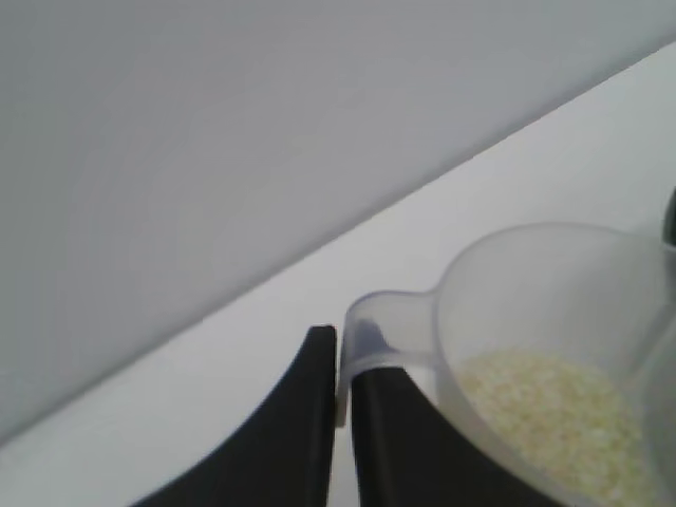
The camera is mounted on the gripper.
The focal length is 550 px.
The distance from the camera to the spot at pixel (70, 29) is 30 centimetres.
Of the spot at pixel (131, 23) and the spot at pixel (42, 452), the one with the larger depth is the spot at pixel (42, 452).
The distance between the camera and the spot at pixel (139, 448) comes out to 33 centimetres.
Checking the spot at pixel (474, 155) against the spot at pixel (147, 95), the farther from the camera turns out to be the spot at pixel (474, 155).
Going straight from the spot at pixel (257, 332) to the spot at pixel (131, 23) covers 20 centimetres.
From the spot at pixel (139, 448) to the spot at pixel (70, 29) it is 24 centimetres.
